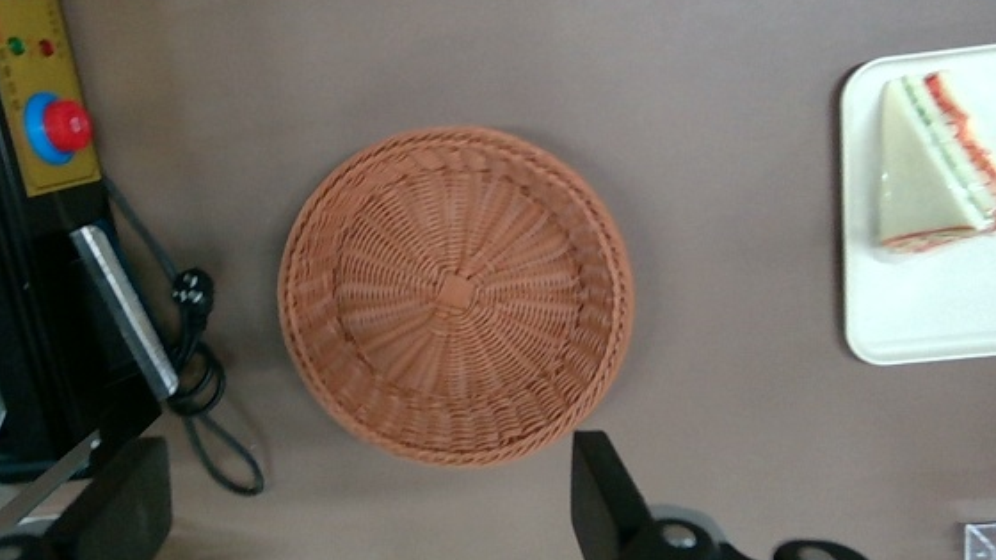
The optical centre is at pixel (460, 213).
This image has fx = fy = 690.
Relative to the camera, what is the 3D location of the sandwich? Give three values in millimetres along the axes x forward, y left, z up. 532, -368, 41
